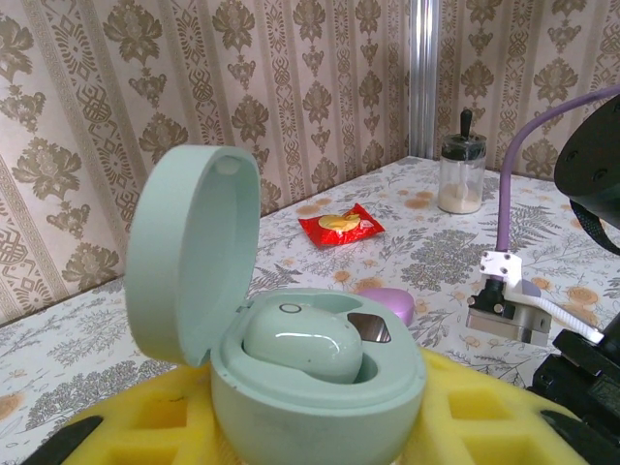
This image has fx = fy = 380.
The actual distance between the charging case at (x=321, y=392) and the spot at pixel (x=596, y=288) is close to 455 millimeters.
The camera sees the charging case at (x=321, y=392) at a depth of 54 millimeters.
Checking the spot at pixel (x=596, y=288) against the spot at pixel (x=311, y=135), the farther from the camera turns out to be the spot at pixel (x=311, y=135).
From where the picture was taken, the spot at pixel (x=324, y=274) is about 471 millimeters away.
The spot at pixel (x=361, y=108) is at a depth of 747 millimeters.
Checking the spot at pixel (x=383, y=221) against the spot at pixel (x=567, y=236), the one with less depth is the spot at pixel (x=567, y=236).
In camera coordinates, the spot at pixel (x=437, y=338) has a depth of 356 millimeters.
